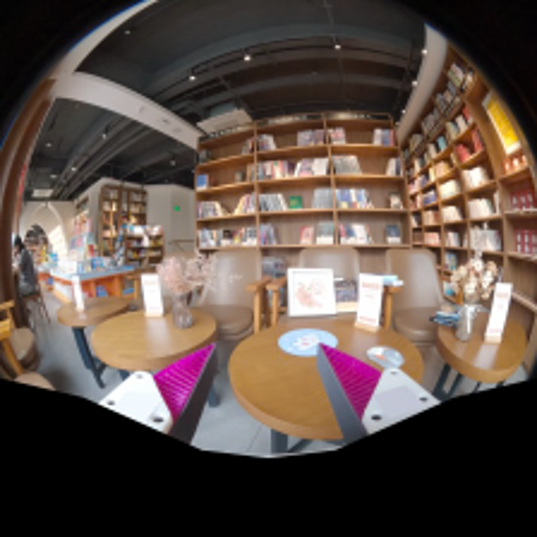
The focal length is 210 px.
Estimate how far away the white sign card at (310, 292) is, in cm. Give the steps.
Physical size ≈ 28.5 cm
Edges: (288, 292), (334, 292)
Apparent size = 334 − 288 = 46 px
Depth = focal length × physical size / apparent size = 210 × 28.5 / 46 = 130.1 cm
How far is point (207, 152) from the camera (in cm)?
249.9
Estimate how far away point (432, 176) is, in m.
2.33
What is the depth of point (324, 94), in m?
2.15
